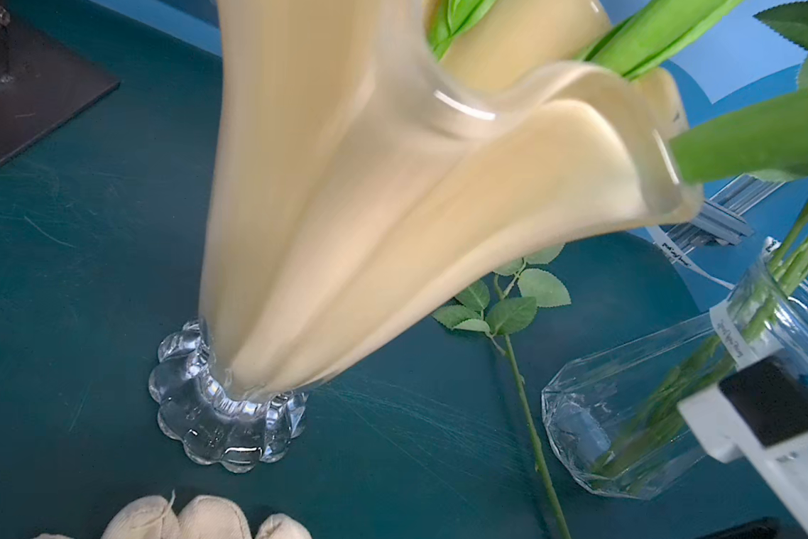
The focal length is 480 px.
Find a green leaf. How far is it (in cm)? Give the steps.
Pixel: (511, 314)
Endpoints: (488, 325), (538, 304)
Apparent span = √((538 − 488)² + (325 − 304)²) = 54 px
Physical span ≈ 4.5 cm
Distance from the camera = focal length × physical span / apparent span = 480 × 4.5 / 54 = 40.0 cm
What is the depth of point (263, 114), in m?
0.122
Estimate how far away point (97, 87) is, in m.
0.342
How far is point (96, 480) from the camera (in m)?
0.214
